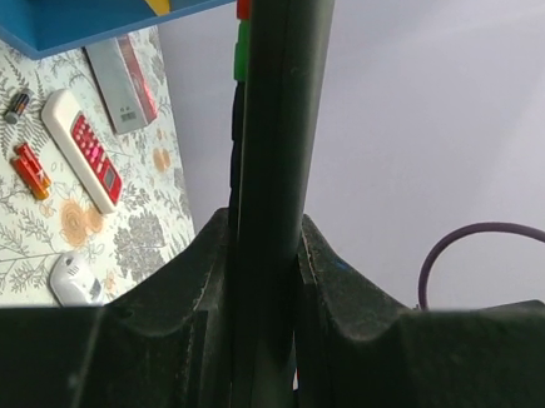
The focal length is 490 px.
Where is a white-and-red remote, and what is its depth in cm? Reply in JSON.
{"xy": [63, 118], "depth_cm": 45.9}
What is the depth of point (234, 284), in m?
0.101
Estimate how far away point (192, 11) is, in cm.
44.0
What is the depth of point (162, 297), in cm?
8.2
